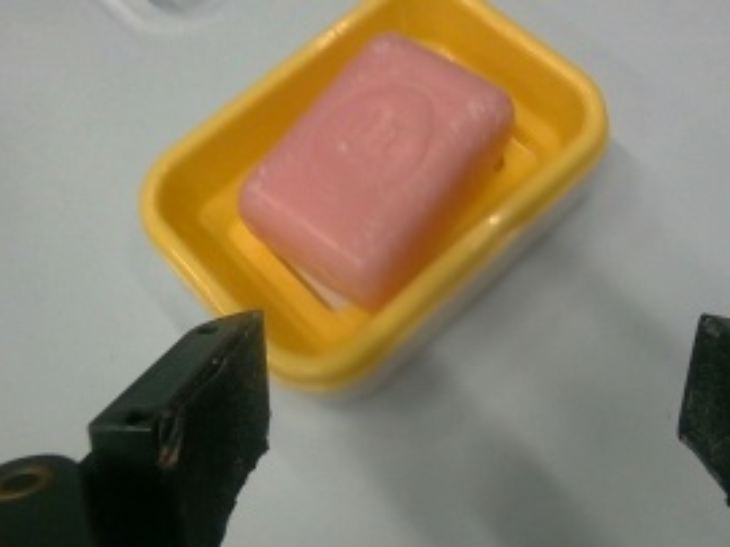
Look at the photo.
Suppose the yellow dish at (184, 216) gets flicked horizontally so it crosses the whole picture before leaving. Does it go left or right?
right
Which side of the frame should the arm head for if it wants to avoid the yellow dish at (184, 216): right or left?
right
